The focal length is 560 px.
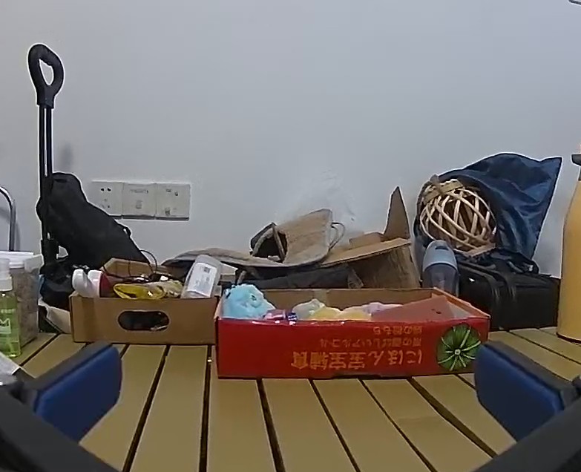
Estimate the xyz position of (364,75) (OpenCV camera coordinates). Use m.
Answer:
(0.192, -0.416, 1.389)

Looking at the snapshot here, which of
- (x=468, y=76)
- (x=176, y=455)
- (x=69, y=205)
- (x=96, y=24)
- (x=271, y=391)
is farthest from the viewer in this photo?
(x=468, y=76)

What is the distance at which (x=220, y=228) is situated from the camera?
1.37m

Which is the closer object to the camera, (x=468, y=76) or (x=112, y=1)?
(x=112, y=1)

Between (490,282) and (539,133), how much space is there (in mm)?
782

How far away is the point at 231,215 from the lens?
137.4cm

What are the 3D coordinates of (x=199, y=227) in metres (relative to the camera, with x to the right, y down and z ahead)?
(-0.225, -0.021, 1.367)

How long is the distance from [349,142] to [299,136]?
130 mm

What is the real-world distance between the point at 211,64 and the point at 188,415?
103.4cm

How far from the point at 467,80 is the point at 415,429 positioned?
3.859 ft

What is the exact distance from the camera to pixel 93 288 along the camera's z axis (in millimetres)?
763

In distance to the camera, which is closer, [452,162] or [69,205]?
[69,205]

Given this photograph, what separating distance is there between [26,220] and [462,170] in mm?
1109

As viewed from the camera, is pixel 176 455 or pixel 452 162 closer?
pixel 176 455

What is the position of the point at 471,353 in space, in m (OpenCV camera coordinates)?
(0.217, 0.143, 0.633)

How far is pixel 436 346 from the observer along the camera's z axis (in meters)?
0.63

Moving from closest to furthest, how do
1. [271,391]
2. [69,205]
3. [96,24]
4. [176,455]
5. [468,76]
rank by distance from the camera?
1. [176,455]
2. [271,391]
3. [69,205]
4. [96,24]
5. [468,76]

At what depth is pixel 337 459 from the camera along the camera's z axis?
0.42 metres

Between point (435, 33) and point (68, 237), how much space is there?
3.508 feet

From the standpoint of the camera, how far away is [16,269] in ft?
2.21

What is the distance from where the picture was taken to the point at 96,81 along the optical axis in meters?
1.31

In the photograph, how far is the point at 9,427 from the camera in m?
0.08

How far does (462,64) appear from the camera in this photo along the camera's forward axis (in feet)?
4.66
